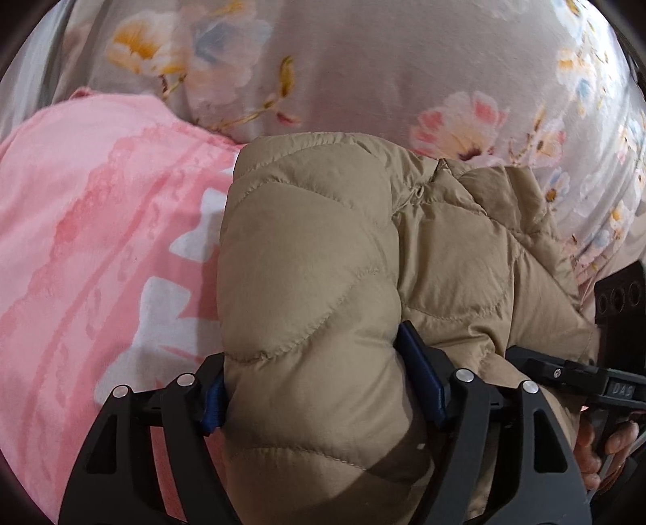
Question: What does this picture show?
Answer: A black two-jawed gripper is at a tan quilted garment, with pink and white patterned fabric on the left, a grey floral cloth behind, and part of a hand on the right.

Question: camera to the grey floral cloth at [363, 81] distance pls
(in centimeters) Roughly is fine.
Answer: From the look of it, the grey floral cloth at [363, 81] is 30 cm from the camera.

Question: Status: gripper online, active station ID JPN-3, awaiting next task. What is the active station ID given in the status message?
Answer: JPN-3

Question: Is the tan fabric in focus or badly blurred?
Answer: It is reasonably in focus, with its seams and creases clearly visible.

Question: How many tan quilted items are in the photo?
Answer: There is one tan quilted item.

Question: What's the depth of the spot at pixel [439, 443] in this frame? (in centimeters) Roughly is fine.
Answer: The spot at pixel [439, 443] is at a depth of 6 cm.

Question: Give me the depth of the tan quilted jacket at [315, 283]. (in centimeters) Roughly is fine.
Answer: The z-distance from the camera to the tan quilted jacket at [315, 283] is 10 cm.

